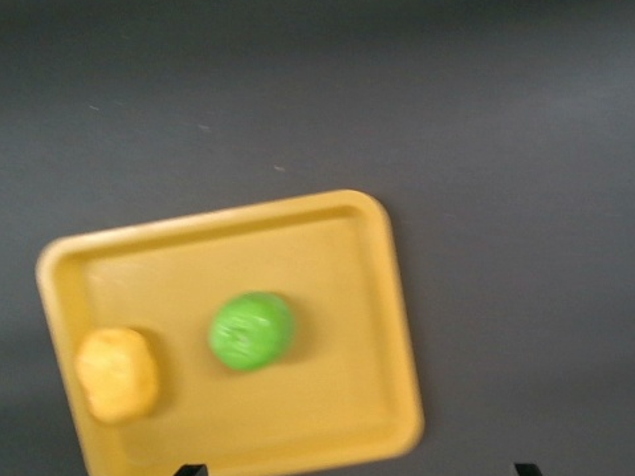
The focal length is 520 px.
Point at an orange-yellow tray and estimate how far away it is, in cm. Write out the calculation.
Location: (332, 405)
Edges: (62, 375), (404, 316)
Span in pixels = √((404 − 62)² + (375 − 316)²) = 347 px
Actual span ≈ 33.6 cm
Depth = focal length × actual span ÷ span in pixels = 520 × 33.6 ÷ 347 = 50.4 cm
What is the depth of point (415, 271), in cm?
51.7
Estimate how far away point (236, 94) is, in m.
0.49
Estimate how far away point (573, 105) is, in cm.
50.1
